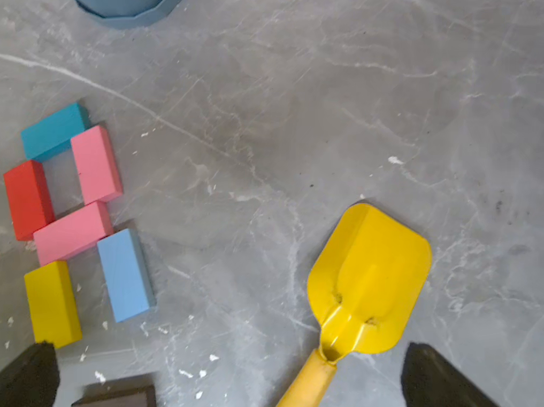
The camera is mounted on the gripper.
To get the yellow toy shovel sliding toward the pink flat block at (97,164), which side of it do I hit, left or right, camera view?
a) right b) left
a)
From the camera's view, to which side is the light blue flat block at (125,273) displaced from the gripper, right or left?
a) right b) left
b)
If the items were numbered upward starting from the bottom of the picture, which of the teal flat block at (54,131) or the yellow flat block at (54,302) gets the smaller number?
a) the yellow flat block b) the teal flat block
a)
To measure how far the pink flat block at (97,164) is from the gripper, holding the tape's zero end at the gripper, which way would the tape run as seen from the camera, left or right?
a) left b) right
a)
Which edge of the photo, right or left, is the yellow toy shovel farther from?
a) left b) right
a)
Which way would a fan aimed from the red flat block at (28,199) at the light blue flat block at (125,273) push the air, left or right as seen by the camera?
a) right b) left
a)
